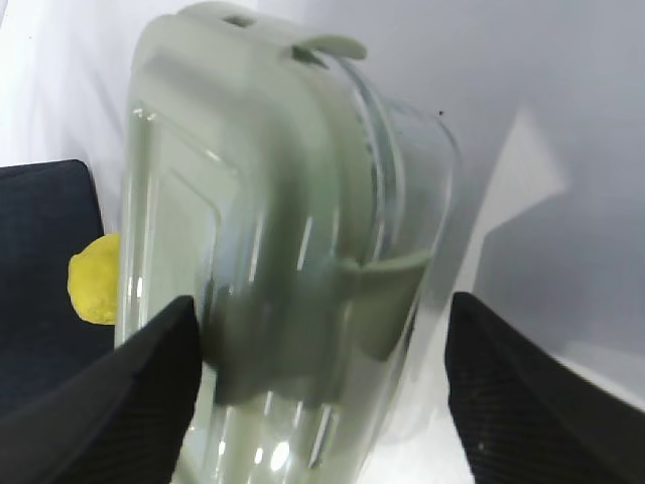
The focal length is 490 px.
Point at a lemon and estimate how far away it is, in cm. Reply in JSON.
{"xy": [93, 280], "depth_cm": 26.6}
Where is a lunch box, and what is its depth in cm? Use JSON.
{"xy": [282, 252], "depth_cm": 9.0}
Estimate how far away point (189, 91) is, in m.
0.109
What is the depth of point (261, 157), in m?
0.089
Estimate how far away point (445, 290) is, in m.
0.137
